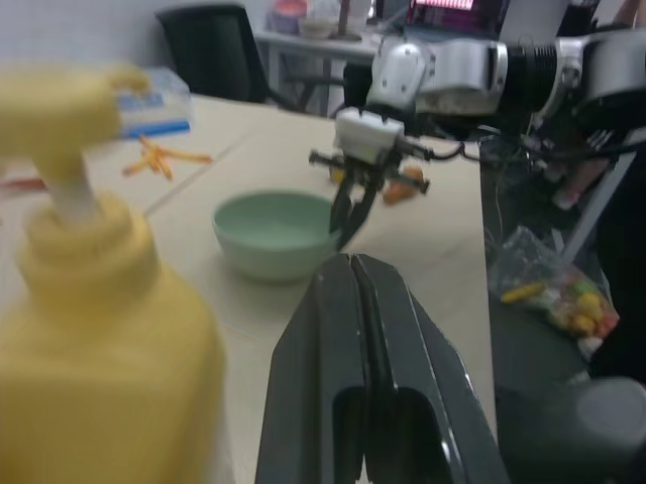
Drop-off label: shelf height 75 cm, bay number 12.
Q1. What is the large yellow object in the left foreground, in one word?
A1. Bottle

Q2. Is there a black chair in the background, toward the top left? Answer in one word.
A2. Yes

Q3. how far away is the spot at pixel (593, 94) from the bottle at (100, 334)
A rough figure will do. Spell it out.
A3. thirty-seven centimetres

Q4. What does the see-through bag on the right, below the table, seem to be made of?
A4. It seems to be made of clear plastic.

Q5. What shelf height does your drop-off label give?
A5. 75 cm

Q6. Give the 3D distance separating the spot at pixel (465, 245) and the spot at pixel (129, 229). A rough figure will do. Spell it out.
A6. forty-one centimetres

